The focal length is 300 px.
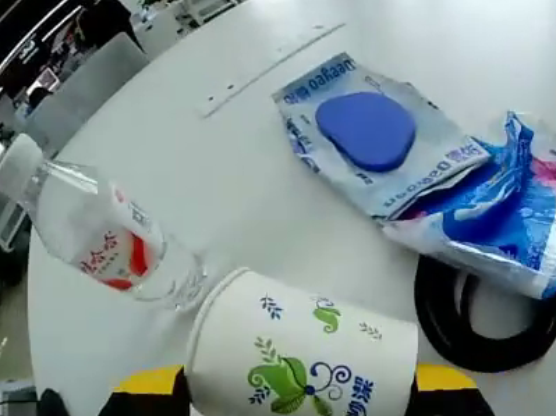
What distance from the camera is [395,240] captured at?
0.152m

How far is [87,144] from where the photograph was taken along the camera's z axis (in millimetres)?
608

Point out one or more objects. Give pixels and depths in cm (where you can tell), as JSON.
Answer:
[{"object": "white paper cup", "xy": [301, 359], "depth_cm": 8.9}, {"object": "clear water bottle", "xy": [99, 235]}, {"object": "white table", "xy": [258, 187], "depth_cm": 26.6}, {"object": "black cable coil", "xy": [491, 320]}]

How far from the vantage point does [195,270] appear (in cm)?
21.7

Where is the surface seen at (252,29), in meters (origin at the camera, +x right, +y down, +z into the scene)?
(-0.060, -0.393, 0.561)

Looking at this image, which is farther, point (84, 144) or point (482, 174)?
point (84, 144)

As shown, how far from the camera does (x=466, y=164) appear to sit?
0.168 meters

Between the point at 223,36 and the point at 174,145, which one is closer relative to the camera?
the point at 174,145

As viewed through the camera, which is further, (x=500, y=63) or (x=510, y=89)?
(x=500, y=63)

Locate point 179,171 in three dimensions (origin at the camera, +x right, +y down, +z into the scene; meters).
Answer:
(-0.118, -0.045, 0.336)

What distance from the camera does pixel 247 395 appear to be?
0.290 feet

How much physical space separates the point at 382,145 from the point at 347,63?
13.5 centimetres

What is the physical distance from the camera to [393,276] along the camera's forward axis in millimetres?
174

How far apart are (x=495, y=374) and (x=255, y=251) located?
19.1 cm

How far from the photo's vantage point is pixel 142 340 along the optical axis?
0.730 feet

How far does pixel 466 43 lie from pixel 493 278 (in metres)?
0.356

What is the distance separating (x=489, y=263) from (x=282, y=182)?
18.6cm

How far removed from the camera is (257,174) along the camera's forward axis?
27.7cm
